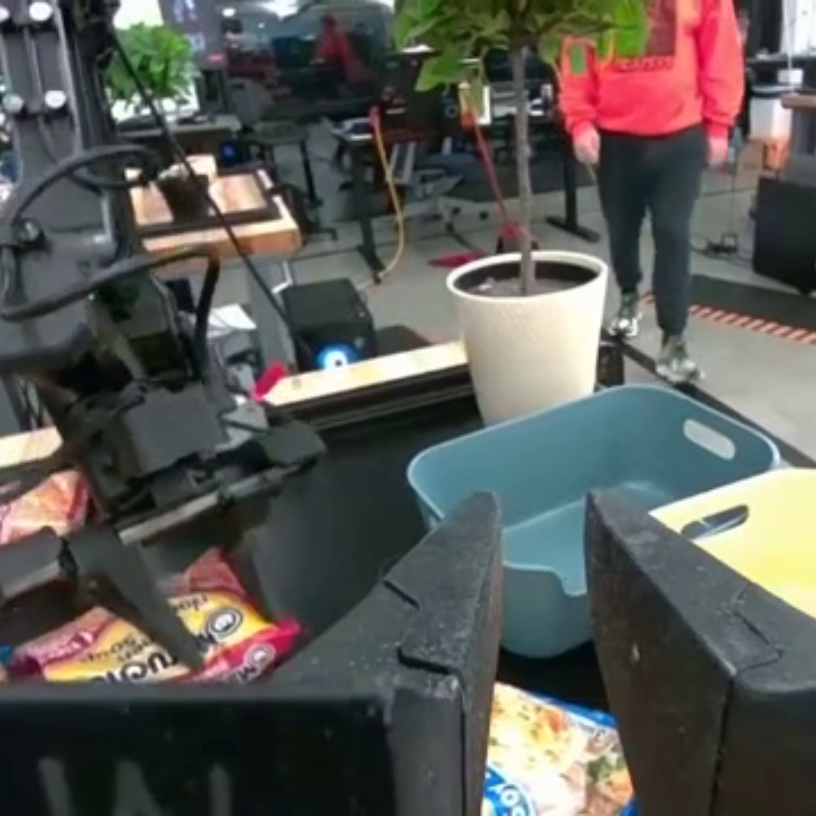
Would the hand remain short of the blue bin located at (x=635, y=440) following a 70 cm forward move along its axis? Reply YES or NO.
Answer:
NO
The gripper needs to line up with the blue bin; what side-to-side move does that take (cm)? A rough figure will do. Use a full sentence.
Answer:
Centering the tool tip on the blue bin calls for a sideways translation of 10 cm right.
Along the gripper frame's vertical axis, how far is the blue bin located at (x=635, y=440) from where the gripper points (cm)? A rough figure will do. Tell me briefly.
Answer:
It's 16 cm down in the gripper's frame.
